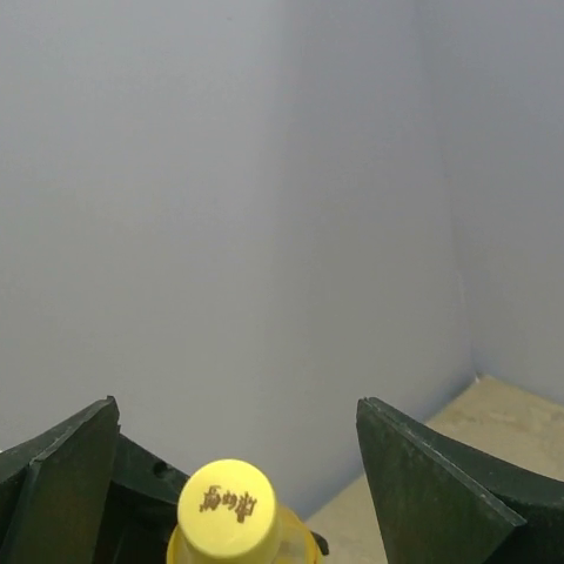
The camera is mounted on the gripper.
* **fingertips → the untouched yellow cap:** 29 millimeters
